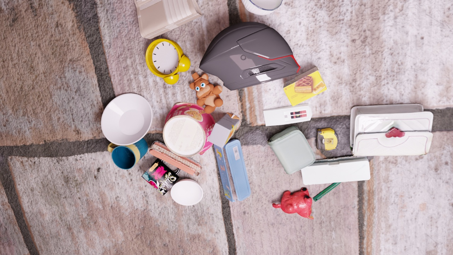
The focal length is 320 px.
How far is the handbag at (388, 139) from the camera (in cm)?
90.9
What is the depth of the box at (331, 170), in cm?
99.1
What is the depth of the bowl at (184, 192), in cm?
111.6
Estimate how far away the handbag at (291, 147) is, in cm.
99.1
